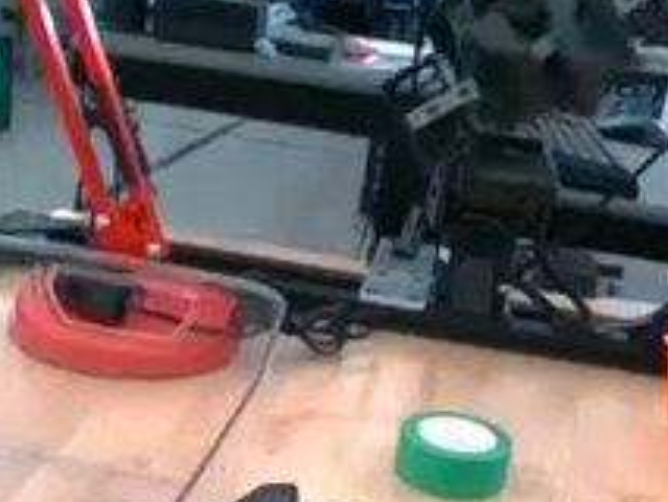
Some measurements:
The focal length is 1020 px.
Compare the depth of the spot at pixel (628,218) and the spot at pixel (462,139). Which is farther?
the spot at pixel (628,218)
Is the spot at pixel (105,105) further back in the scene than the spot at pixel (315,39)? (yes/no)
no
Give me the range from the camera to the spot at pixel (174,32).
113.0 cm
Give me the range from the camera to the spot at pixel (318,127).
110.3 cm
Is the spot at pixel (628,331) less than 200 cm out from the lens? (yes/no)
yes
